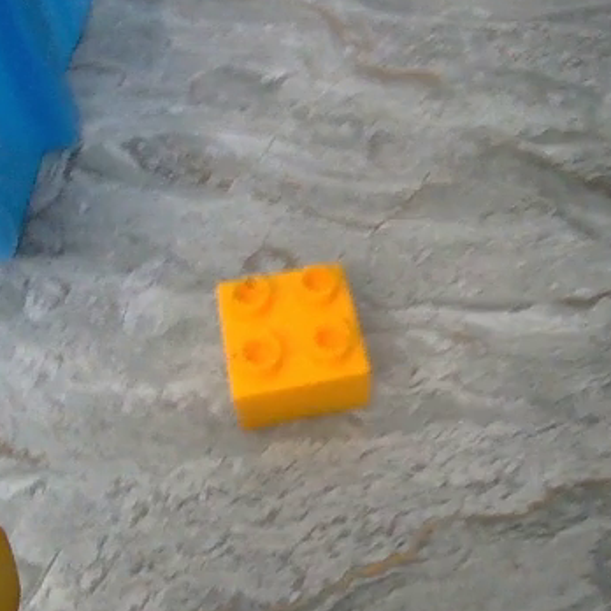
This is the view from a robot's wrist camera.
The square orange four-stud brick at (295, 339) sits 7.2 centimeters from the gripper's fingertips.
